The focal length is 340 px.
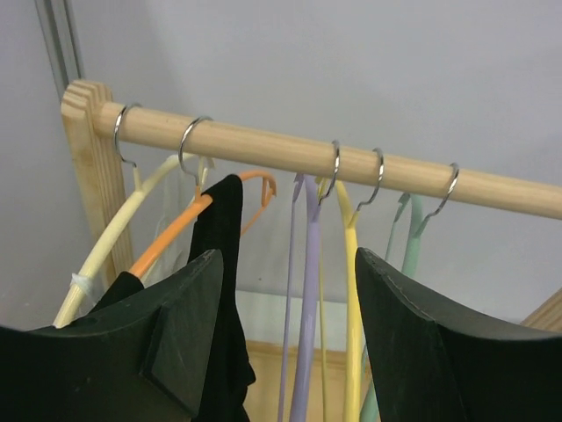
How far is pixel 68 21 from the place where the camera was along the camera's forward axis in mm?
449

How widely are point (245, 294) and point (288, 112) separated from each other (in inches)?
18.43

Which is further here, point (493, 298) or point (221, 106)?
point (493, 298)

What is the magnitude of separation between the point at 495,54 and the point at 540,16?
0.064 meters

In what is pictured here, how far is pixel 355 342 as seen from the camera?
0.840 feet

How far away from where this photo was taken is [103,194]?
288mm

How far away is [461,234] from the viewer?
73.5 centimetres

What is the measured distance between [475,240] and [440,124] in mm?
317

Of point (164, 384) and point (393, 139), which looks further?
point (393, 139)

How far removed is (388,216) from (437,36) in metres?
0.339

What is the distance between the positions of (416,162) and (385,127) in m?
0.320

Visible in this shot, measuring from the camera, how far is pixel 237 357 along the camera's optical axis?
0.461m

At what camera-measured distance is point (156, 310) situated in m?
0.081

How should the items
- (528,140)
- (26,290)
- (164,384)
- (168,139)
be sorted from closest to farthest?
(164,384) → (168,139) → (26,290) → (528,140)

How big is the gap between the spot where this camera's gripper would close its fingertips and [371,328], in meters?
0.047

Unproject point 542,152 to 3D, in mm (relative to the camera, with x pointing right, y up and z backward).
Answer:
(452, 104, -596)

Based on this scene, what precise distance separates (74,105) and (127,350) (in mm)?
232

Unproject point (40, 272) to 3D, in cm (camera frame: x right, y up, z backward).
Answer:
(-36.6, -9.2, -50.7)

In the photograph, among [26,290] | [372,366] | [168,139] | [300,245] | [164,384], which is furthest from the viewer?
[300,245]

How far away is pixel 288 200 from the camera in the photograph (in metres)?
0.678

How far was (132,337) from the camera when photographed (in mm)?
65

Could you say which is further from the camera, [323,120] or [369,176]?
[323,120]

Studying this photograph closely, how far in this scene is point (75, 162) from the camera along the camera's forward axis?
0.265m

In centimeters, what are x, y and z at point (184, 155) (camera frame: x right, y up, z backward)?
(-8.3, 4.6, -28.3)

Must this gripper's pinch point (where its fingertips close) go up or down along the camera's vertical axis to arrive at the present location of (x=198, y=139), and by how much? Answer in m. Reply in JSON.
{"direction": "up", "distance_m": 0.073}

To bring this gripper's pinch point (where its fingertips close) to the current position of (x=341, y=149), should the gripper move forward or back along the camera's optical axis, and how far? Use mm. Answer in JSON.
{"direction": "forward", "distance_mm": 118}

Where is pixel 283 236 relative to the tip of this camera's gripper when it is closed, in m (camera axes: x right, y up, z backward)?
(-0.006, -0.035, -0.593)
